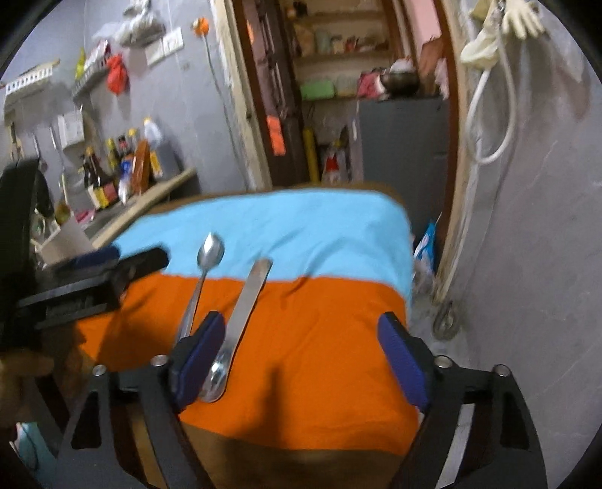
Is the distance from the camera to the spot at column 397, row 197 smaller than the distance from the camera to the spot at column 203, row 307?
Answer:
no
I'd like the distance from the camera to the spot at column 305, row 137. Use cm. Just the number.
Answer:
150.9
How much farther from the viewer is the spot at column 136, row 197 than the spot at column 272, row 269 (cm)? Just the number.
Answer:
41.7
dist the spot at column 305, row 137 to the spot at column 136, row 197 (cm)? Just the number.
Answer:
122.3
The spot at column 254, row 274 — depth (cm)? Just the number.
Answer:
24.0
Say the depth of the spot at column 185, row 302. Use cm. Just the number.
Answer:
22.4
